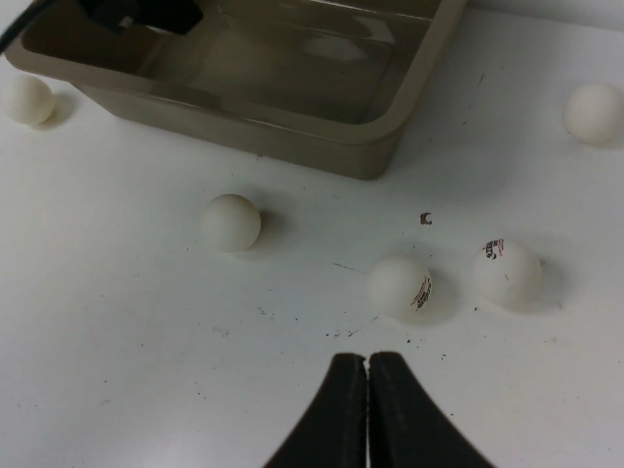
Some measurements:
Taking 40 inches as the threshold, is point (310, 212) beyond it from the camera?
no

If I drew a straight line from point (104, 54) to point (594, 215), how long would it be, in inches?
roughly 15.4 inches

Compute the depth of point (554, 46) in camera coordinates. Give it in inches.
roughly 17.8 inches

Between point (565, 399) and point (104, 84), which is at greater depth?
point (104, 84)

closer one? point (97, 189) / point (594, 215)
point (594, 215)

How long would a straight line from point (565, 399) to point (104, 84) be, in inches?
roughly 13.4 inches

